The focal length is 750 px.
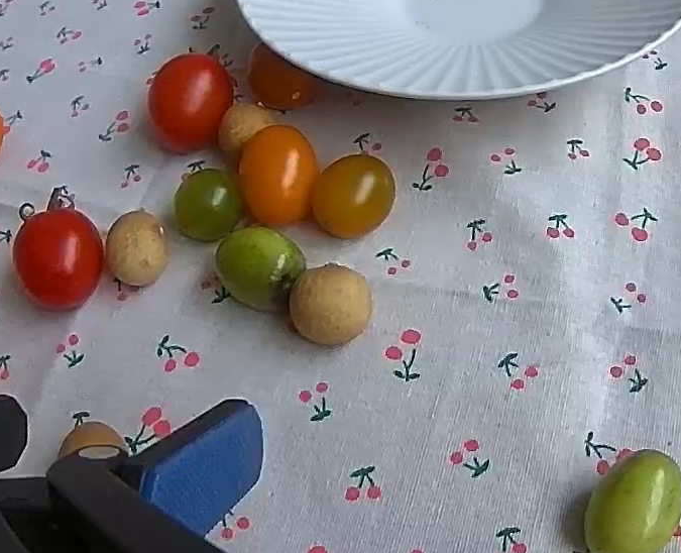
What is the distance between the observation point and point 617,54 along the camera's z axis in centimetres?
25.4

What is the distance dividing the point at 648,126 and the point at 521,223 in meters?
0.078

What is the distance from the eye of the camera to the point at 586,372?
0.778 ft

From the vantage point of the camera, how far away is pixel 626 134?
11.38 inches

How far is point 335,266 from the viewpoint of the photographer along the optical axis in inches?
9.83

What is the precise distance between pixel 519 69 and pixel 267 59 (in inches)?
4.30

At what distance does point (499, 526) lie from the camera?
0.215m

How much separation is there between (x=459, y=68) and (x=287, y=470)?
0.166m

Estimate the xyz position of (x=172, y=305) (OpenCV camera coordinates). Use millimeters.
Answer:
(-64, 11, 280)

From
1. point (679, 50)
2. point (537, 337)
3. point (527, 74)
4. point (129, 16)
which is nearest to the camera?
point (537, 337)

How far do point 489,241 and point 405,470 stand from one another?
9.1 cm

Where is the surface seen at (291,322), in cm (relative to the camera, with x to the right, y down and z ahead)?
(-1.8, 1.6, 26.7)

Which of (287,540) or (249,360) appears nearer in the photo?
(287,540)

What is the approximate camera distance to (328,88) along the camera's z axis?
0.330m

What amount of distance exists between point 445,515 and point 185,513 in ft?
0.433

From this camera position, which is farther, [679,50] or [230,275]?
[679,50]

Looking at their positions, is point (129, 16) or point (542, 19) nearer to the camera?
point (542, 19)

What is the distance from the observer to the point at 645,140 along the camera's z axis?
0.288m

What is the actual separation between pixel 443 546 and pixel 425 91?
151 millimetres

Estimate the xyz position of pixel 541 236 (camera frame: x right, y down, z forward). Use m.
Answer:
(0.072, -0.014, 0.265)

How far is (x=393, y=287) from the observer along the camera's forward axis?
0.878 feet

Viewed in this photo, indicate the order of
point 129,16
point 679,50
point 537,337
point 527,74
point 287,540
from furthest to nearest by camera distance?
point 129,16
point 679,50
point 527,74
point 537,337
point 287,540

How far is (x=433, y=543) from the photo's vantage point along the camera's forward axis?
216 millimetres
